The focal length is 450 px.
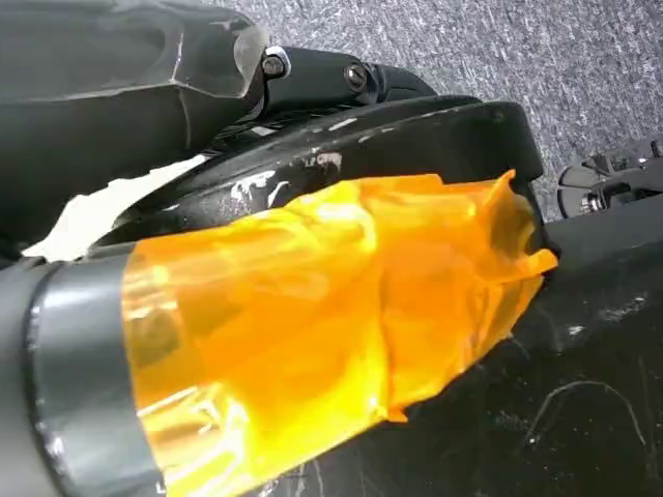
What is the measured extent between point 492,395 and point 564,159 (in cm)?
40.9

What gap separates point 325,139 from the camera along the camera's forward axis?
8.9cm

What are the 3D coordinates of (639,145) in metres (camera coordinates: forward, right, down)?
(0.377, 0.265, -0.089)

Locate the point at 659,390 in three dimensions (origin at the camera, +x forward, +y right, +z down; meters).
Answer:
(0.090, 0.068, 0.029)

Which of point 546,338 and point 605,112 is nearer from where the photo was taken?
point 546,338

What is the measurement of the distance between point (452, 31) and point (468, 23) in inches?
0.70

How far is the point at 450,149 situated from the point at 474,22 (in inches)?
16.51

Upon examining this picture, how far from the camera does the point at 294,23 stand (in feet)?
1.742

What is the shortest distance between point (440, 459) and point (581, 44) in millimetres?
429

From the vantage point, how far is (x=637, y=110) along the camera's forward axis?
380 millimetres

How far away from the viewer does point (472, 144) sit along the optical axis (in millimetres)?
95

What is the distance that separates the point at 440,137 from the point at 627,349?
58 millimetres

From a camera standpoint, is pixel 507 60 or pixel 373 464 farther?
pixel 507 60

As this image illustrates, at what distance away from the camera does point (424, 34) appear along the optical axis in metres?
0.470

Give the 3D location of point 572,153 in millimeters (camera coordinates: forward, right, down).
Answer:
(422, 231, -91)

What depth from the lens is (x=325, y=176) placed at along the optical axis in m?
0.087

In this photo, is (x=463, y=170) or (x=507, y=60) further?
(x=507, y=60)

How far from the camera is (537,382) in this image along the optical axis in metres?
0.088

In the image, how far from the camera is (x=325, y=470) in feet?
0.268

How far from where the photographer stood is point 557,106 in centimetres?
41.9
